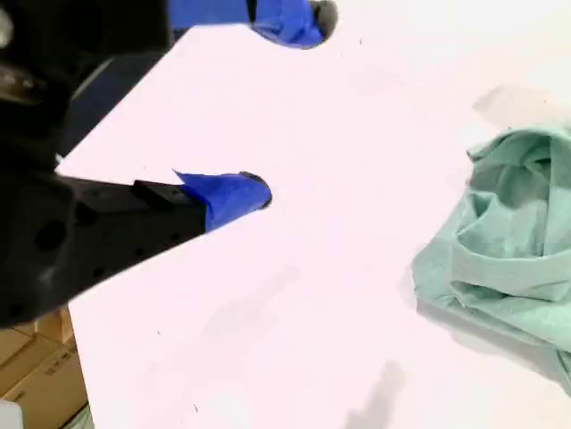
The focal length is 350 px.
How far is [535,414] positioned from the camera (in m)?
0.146

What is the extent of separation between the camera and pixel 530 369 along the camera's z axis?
0.501ft

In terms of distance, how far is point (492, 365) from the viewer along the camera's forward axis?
0.161m

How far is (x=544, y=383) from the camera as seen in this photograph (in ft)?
0.486

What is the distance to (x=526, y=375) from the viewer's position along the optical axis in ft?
0.500
